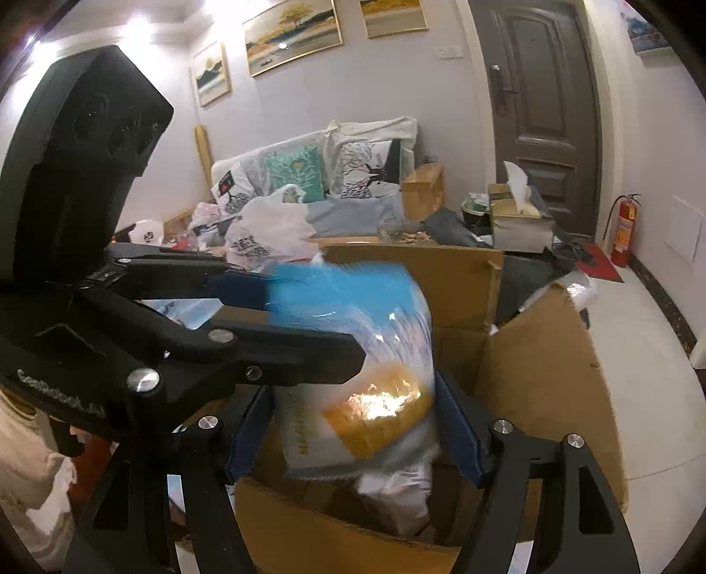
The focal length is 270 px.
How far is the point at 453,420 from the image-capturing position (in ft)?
0.261

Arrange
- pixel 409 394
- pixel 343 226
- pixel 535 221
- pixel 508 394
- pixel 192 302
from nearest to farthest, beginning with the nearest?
pixel 409 394, pixel 508 394, pixel 535 221, pixel 192 302, pixel 343 226

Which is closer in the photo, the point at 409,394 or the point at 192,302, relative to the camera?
the point at 409,394

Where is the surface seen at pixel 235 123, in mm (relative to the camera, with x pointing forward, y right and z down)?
(1755, -968, -1478)

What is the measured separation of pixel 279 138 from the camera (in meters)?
1.732

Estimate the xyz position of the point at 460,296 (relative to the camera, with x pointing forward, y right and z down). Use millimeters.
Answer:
(186, 78, -3)

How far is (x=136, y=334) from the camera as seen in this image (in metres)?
0.058

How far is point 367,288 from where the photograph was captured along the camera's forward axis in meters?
0.097

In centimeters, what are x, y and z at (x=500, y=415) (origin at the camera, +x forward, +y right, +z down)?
(13.1, 8.6, 6.6)

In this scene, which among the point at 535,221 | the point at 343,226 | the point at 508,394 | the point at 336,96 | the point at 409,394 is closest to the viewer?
the point at 409,394

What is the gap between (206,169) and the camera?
6.608 ft

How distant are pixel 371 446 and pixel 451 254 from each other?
133mm

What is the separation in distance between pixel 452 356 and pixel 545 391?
0.109 meters

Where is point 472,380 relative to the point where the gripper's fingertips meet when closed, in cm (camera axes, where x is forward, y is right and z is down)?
(9.0, 10.7, 3.4)

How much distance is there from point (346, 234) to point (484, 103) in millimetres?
1228

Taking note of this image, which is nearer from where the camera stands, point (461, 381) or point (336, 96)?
point (461, 381)

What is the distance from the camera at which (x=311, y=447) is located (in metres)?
0.083

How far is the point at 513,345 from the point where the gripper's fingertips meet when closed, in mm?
109

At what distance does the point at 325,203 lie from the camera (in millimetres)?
1581

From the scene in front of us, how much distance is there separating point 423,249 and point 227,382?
0.491 ft

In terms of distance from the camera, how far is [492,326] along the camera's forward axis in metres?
0.191

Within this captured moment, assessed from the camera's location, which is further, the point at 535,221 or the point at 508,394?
the point at 535,221

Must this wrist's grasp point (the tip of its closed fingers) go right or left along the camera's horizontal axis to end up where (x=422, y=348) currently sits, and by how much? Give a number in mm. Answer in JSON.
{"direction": "right", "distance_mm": 24}

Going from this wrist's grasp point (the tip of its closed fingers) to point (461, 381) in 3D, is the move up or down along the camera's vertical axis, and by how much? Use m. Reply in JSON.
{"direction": "down", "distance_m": 0.037}

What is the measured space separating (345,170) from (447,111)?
0.759 m

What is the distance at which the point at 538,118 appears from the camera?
1197 mm

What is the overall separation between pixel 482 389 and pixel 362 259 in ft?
0.437
